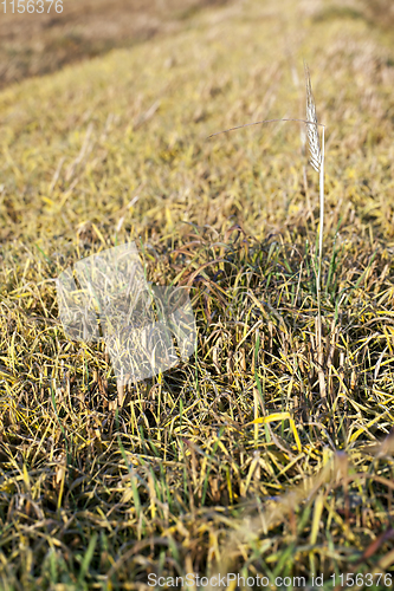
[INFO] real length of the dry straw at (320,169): 480mm
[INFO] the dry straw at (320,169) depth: 722mm
